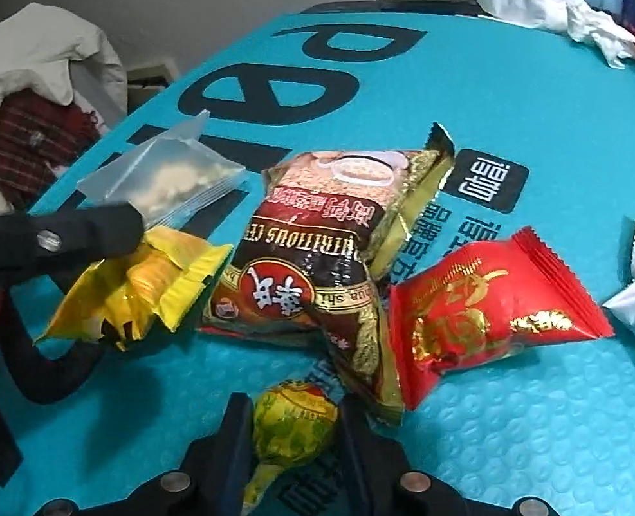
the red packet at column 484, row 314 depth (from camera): 100 millimeters
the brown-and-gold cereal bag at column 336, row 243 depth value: 111 millimeters
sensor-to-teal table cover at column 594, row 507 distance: 82 millimeters
